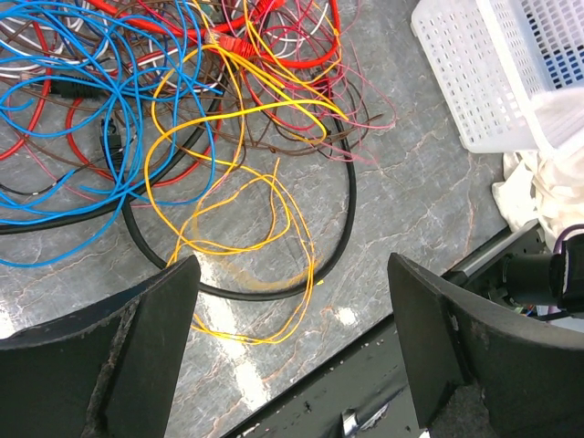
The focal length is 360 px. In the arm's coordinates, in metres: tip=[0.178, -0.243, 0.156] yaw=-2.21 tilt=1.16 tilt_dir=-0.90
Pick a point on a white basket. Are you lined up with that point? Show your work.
White basket: at (497, 54)
Where the gripper would land if lowered straight down: (200, 279)
Gap right in the picture ≈ 0.248 m
Gap up in the picture ≈ 0.217 m
Picture right, in the arm's axes = (cos(yaw), sin(yaw)) = (cos(-2.21), sin(-2.21)) = (-0.597, -0.803)
Picture up, in the arm's axes = (-sin(yaw), cos(yaw)) = (0.803, -0.597)
Move = gap right · picture right + gap up · picture up = 0.248 · (-0.597, -0.803) + 0.217 · (0.803, -0.597) = (0.026, -0.329) m
Goal = tip + move = (0.178, -0.243) + (0.026, -0.329) = (0.204, -0.572) m
Length of the move = √(0.026² + (-0.329)²) = 0.330 m
Lined up (within 0.02 m)? 0.330 ≥ 0.02, so no
